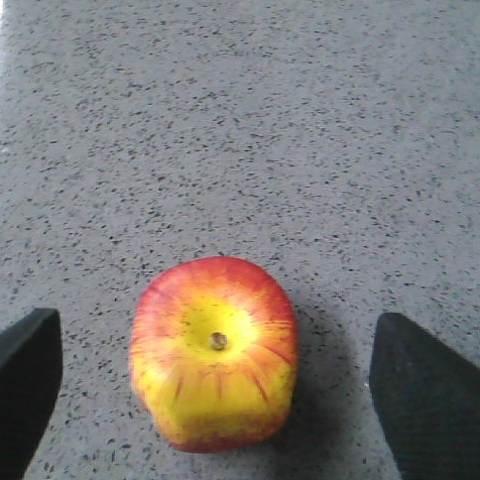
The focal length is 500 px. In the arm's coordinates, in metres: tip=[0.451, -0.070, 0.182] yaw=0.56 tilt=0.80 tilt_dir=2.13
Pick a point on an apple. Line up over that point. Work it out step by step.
Apple: at (214, 343)
Where the gripper would land: (215, 376)
Offset right in the image: about -0.001 m
Offset up in the image: about 0.011 m
Image right, in the arm's axes = (cos(yaw), sin(yaw)) = (cos(0.56), sin(0.56)) = (0.847, 0.531)
Image up, in the arm's axes = (-sin(yaw), cos(yaw)) = (-0.531, 0.847)
Move = offset right * image right + offset up * image up = -0.001 * (0.847, 0.531) + 0.011 * (-0.531, 0.847) = (-0.007, 0.009) m
Target = tip + move = (0.451, -0.070) + (-0.007, 0.009) = (0.444, -0.061) m
Length of the move = sqrt((-0.007)^2 + 0.009^2) = 0.011 m
Lined up before moving (within 0.02 m)? 0.011 < 0.02, so yes
